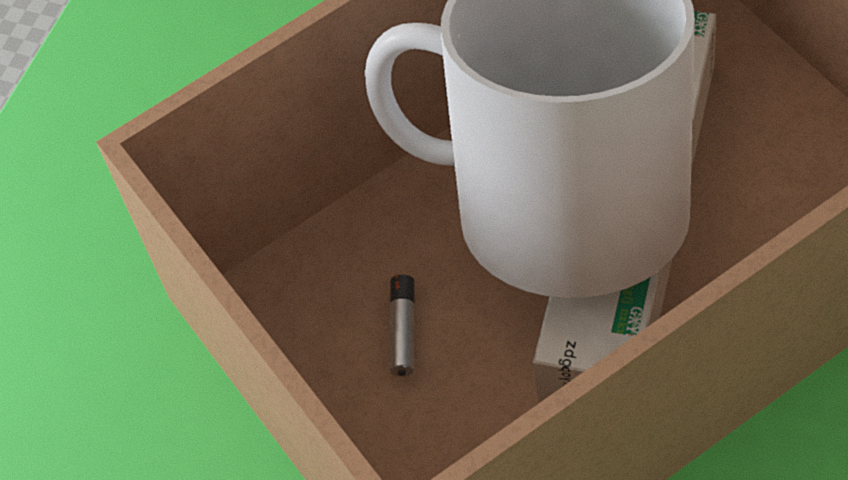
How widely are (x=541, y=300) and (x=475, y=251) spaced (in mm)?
63

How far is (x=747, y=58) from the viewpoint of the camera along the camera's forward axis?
0.81 metres

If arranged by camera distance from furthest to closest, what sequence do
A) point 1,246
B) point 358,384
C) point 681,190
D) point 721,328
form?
point 1,246
point 358,384
point 681,190
point 721,328

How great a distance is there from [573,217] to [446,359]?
4.56 inches

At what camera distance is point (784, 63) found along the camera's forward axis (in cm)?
80.4

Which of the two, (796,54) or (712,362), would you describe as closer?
(712,362)

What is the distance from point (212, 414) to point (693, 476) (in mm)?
201

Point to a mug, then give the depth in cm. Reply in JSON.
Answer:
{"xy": [564, 157], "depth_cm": 63.3}

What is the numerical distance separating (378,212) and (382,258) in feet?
0.08

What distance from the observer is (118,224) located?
2.631 feet

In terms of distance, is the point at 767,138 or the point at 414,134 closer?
the point at 414,134

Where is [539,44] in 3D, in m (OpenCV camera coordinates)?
(0.046, -0.078, 0.708)

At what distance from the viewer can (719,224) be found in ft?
2.50

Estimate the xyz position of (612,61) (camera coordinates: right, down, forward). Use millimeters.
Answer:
(75, -71, 711)

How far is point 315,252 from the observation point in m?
0.78

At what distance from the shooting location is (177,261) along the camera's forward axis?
672 mm

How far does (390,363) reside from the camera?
2.415 ft

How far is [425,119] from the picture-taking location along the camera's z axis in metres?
0.79
